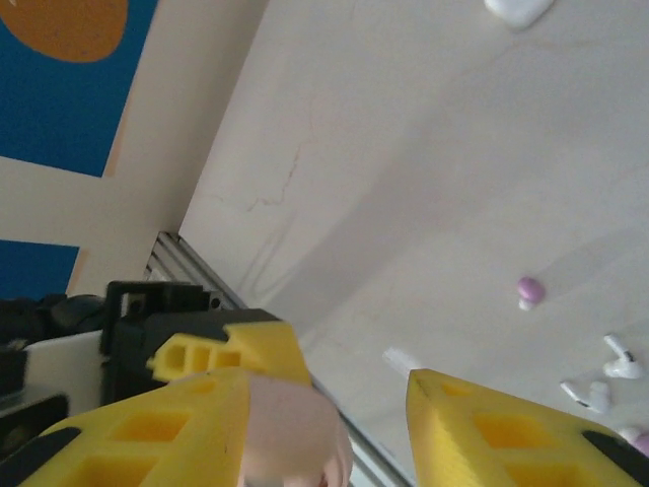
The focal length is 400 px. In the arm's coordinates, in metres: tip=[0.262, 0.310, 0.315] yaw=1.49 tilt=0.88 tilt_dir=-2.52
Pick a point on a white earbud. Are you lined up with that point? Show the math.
White earbud: pixel (625, 367)
Spot straight below the gripper: (550, 331)
Error right in the image ≈ 0.048 m
Error up in the image ≈ -0.023 m
Image right, in the arm's axes = (cos(yaw), sin(yaw)) = (cos(1.49), sin(1.49)) = (0.081, 0.997)
Image up, in the arm's axes = (-sin(yaw), cos(yaw)) = (-0.997, 0.081)
Move = error right * image right + error up * image up = 0.048 * (0.081, 0.997) + (-0.023) * (-0.997, 0.081) = (0.027, 0.046) m
Target = tip + move = (0.262, 0.310) + (0.027, 0.046) = (0.289, 0.356) m
Distance to move = sqrt(0.027^2 + 0.046^2) = 0.053 m
Lined up (within 0.02 m)? 0.053 >= 0.02, so no
